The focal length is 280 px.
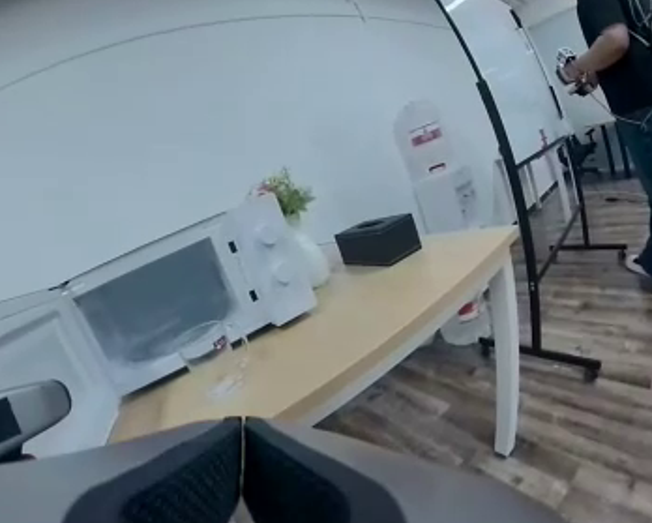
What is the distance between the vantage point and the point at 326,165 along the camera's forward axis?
163.5 centimetres

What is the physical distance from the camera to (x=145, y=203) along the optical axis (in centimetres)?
108.9

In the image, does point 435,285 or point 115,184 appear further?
point 115,184

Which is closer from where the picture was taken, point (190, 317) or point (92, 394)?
point (92, 394)

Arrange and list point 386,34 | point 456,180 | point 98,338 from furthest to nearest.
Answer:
1. point 386,34
2. point 456,180
3. point 98,338

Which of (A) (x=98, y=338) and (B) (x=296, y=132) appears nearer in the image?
(A) (x=98, y=338)

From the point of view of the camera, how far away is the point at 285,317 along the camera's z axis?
0.537 m

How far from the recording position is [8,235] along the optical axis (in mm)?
726

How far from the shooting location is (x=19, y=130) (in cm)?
74.4

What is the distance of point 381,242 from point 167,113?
3.935 feet

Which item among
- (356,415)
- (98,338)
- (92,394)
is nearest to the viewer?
(92,394)

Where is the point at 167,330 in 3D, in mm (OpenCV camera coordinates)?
(-311, 140, 492)

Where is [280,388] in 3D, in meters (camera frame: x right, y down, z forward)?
(-0.056, 0.173, 0.358)

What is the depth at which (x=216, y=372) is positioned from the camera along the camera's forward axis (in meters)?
0.356

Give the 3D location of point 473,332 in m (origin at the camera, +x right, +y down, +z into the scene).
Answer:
(0.792, 0.361, 1.480)

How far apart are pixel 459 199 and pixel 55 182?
2.260 metres

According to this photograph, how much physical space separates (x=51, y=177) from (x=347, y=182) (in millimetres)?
1574

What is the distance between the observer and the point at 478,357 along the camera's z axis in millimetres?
1387

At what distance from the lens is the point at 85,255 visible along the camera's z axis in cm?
93.2

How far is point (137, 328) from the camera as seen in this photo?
0.451 metres

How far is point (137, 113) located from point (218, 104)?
41.6 centimetres

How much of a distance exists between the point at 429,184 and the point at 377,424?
1.491 meters

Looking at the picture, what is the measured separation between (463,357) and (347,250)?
104.0 centimetres
